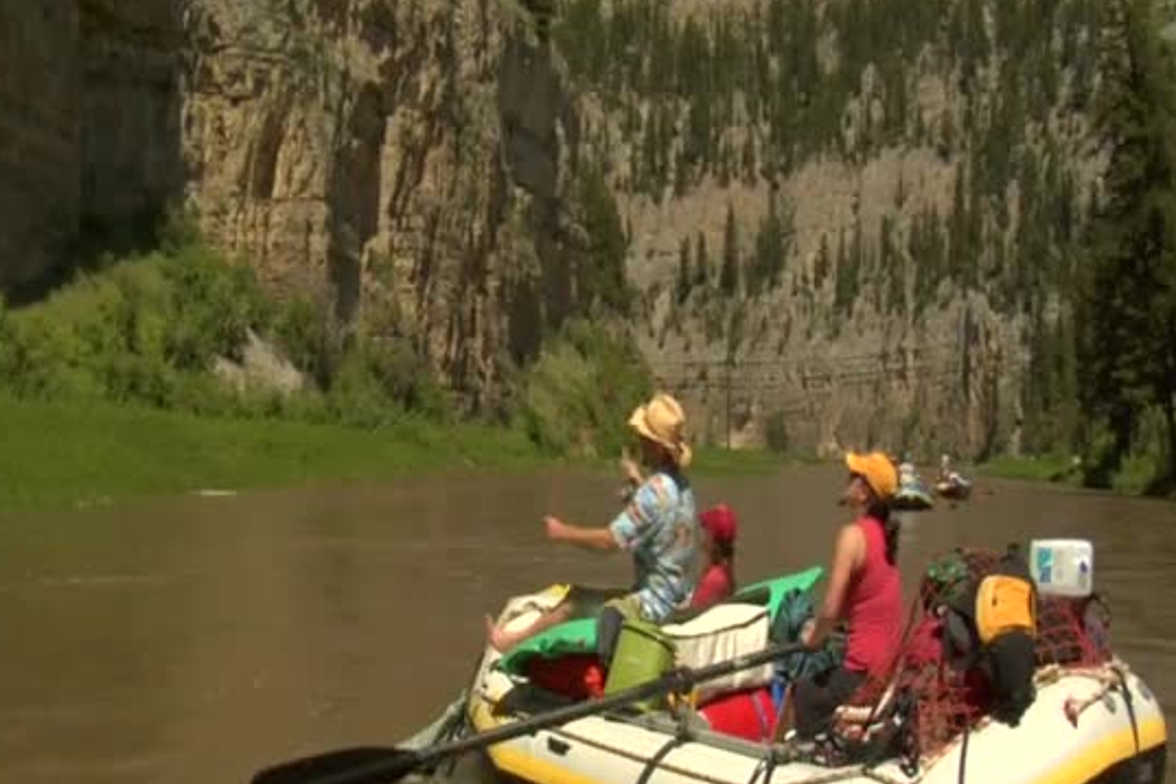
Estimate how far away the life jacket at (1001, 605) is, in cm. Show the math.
Edge pixels: (989, 574), (989, 643)
Real span ≈ 24.3 cm
Apparent span = 643 − 574 = 69 px
Focal length ≈ 1610 px
Distance = focal length × real span ÷ apparent span = 1610 × 24.3 ÷ 69 = 567.0 cm
